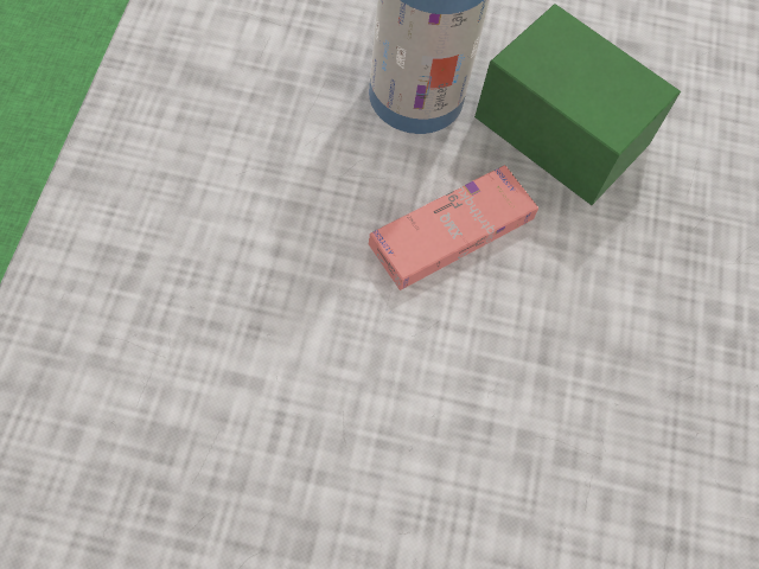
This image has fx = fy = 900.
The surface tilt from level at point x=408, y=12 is 90 degrees.
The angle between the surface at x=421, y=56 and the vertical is 0 degrees.
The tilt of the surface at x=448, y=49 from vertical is 0 degrees.
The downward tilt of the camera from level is 64 degrees.
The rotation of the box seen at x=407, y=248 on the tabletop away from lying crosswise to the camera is 32 degrees.
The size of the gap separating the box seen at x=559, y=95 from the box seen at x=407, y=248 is 22 mm.
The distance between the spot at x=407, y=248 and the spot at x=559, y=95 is 118 mm.
